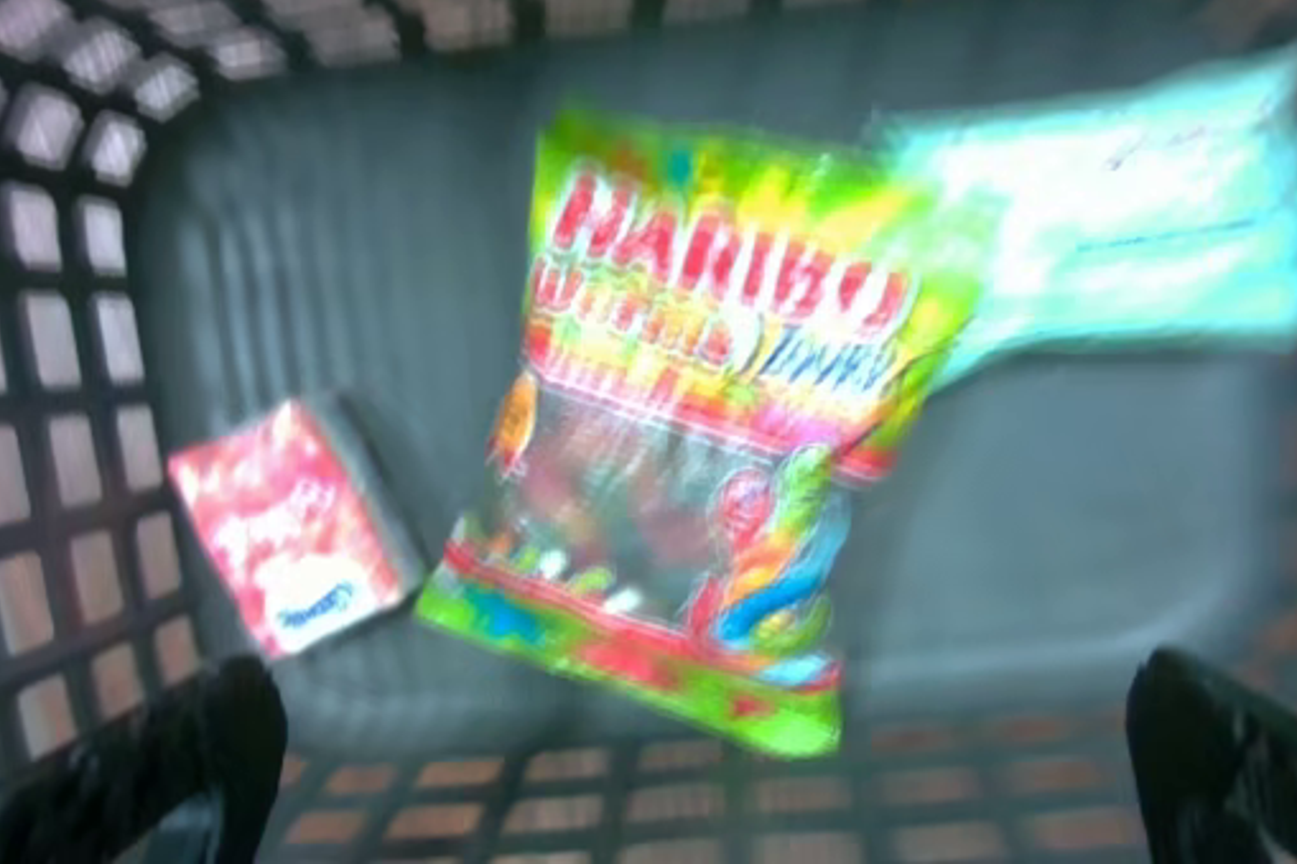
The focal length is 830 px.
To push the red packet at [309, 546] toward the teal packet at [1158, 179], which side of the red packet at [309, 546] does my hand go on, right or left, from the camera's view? Left
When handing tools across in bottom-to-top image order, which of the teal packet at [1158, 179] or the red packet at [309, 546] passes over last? The teal packet
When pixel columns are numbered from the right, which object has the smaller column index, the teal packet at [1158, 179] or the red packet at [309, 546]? The teal packet
